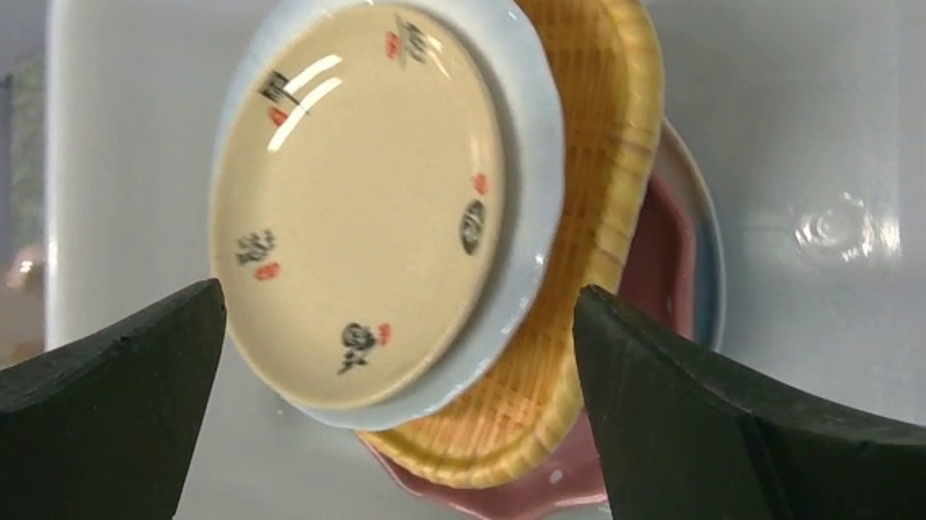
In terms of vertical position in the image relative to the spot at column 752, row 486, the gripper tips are further up.
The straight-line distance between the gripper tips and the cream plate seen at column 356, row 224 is 10cm.
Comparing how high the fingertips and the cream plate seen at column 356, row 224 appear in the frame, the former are lower.
